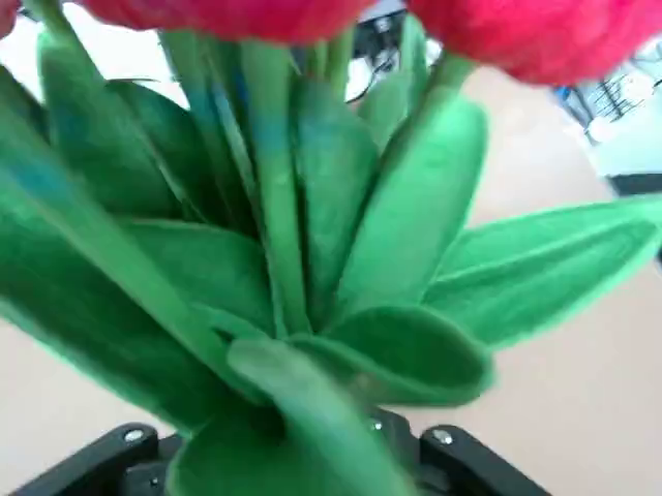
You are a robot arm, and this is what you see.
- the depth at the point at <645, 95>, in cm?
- Its depth is about 153.3 centimeters.
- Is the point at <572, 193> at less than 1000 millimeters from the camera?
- Yes.
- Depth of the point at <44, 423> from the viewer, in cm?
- Estimated at 55.8 centimeters.
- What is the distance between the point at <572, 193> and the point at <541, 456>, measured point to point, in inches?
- Best guess: 17.4 inches.
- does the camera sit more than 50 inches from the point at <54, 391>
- No.
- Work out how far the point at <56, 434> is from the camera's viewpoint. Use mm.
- Roughly 557 millimeters.
